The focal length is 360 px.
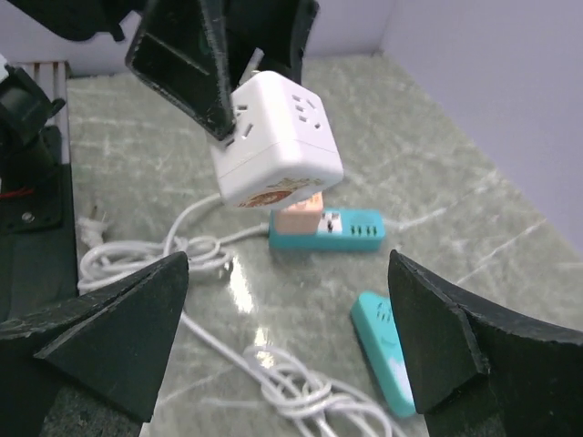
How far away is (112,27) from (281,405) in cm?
36.8

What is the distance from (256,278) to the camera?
458 millimetres

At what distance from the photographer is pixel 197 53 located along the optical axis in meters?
0.199

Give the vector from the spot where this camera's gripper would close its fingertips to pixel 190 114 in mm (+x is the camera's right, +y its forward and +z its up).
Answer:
(-54, 49, 75)

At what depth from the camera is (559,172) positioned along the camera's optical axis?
0.574m

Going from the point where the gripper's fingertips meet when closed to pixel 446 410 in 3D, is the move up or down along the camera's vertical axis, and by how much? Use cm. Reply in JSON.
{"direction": "down", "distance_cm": 3.0}

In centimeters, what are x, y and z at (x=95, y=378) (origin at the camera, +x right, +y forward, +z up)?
(-4.8, 8.5, -3.9)

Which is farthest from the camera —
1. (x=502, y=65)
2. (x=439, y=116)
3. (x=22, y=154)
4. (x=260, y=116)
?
(x=439, y=116)

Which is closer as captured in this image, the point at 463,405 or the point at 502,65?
the point at 463,405

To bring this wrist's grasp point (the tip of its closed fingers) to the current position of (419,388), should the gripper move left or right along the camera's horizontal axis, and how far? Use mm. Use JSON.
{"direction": "right", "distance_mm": 42}

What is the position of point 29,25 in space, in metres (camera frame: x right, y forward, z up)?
(-0.461, 0.609, 0.328)

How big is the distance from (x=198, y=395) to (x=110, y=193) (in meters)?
0.305

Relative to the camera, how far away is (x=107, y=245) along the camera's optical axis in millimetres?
420

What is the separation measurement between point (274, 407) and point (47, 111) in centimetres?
43.8

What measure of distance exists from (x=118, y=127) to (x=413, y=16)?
659mm

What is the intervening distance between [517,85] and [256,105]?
1.988ft

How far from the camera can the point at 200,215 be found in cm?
50.4

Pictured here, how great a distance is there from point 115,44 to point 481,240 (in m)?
0.742

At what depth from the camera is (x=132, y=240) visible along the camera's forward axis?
0.465m

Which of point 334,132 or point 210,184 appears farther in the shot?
point 334,132

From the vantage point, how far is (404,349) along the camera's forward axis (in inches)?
4.93

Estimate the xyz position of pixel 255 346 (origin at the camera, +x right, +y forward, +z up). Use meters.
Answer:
(-0.048, 0.403, -0.147)

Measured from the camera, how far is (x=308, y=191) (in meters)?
0.214

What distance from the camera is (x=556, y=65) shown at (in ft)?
1.792

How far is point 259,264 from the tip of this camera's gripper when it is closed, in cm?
32.8

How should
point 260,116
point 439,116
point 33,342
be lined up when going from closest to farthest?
point 33,342 < point 260,116 < point 439,116

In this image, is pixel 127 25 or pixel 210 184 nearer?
pixel 210 184
